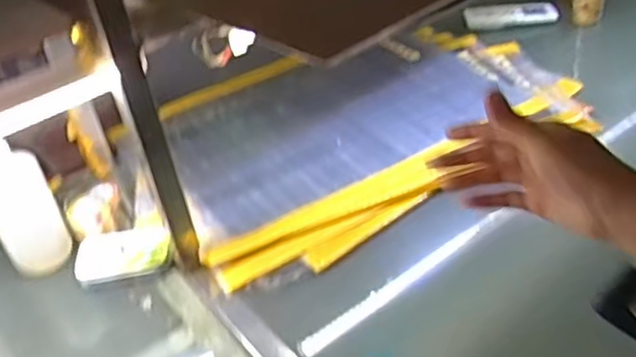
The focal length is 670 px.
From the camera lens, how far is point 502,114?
474mm

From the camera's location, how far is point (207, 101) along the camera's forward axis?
1.096 metres

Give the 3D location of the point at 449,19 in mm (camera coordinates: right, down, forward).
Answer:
(232, -281, 1184)

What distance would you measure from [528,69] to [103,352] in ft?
2.450

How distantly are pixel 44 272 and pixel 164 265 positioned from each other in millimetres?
162

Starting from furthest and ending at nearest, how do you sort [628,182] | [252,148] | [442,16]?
[442,16]
[252,148]
[628,182]

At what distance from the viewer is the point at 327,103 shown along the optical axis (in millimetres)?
1061

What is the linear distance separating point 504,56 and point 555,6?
0.170m

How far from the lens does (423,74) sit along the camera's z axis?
1089 mm

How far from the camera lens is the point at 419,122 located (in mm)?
962

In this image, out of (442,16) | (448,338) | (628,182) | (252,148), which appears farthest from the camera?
(442,16)

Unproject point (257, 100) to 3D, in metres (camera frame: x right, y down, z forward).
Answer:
(-0.099, -0.126, 1.086)

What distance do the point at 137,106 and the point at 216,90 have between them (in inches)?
18.21

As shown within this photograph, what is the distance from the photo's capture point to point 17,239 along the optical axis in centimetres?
79.5

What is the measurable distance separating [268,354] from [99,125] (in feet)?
1.445

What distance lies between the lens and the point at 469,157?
20.80 inches

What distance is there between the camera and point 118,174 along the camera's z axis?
3.211 feet

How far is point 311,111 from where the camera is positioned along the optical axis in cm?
104.7

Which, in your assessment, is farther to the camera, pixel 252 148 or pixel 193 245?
pixel 252 148

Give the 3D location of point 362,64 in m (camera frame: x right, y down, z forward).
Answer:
(0.075, -0.193, 1.141)

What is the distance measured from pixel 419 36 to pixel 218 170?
472 mm

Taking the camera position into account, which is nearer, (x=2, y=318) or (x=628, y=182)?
(x=628, y=182)

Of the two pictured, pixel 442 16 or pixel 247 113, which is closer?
pixel 247 113
